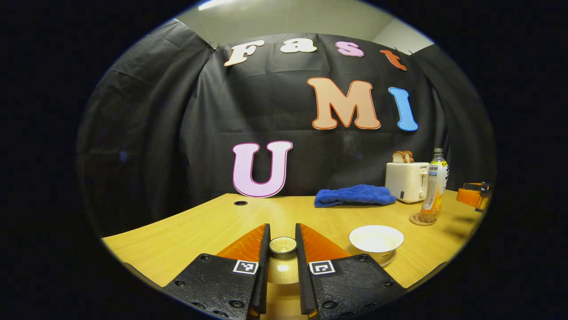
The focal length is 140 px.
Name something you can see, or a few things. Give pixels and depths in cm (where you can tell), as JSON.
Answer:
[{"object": "worktop", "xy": [186, 235], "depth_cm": 22.4}, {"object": "open teacup", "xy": [376, 241]}, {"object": "teacup lid", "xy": [283, 245], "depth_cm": 10.2}]

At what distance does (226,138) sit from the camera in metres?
0.675

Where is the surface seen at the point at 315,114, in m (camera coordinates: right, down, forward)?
(0.153, -0.258, 0.634)

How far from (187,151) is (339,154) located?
2.338 ft

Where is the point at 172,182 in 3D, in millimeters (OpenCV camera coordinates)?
(-497, 104, 489)

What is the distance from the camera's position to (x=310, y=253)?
0.083 meters

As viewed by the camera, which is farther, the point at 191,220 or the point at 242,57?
the point at 242,57

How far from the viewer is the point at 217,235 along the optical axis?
25.6 cm

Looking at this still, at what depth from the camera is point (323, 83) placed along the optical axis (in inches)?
23.99

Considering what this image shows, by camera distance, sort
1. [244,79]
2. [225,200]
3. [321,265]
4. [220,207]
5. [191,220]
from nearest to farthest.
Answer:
[321,265] < [191,220] < [220,207] < [225,200] < [244,79]

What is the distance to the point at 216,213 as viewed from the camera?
39.1 cm

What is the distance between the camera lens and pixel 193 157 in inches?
22.59

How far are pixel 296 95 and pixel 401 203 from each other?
720 millimetres

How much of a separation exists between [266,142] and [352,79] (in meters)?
0.622

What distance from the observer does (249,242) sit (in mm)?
100

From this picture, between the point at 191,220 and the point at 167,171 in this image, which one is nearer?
the point at 191,220

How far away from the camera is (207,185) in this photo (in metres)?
0.616

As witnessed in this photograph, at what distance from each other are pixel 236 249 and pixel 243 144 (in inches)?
25.56
